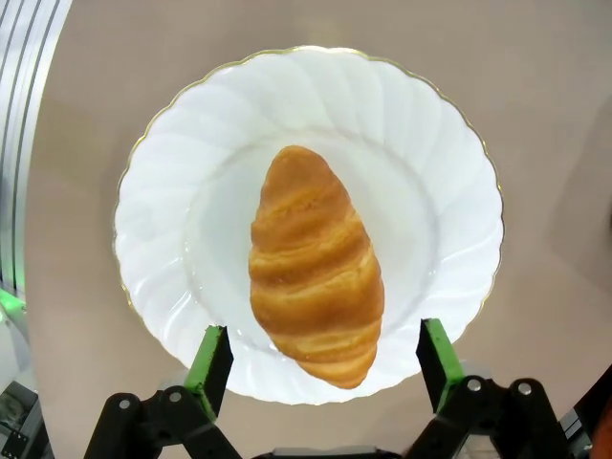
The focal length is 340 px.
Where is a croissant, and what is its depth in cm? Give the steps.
Pixel: (316, 266)
Endpoints: (249, 267), (379, 267)
Span in pixels = 379 − 249 = 130 px
Actual span ≈ 6.3 cm
Distance = focal length × actual span / span in pixels = 340 × 6.3 / 130 = 16.5 cm
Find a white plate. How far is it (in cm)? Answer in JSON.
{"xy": [449, 172], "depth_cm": 16.5}
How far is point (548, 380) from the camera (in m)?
0.266
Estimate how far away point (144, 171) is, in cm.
15.9
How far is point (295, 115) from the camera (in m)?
0.154
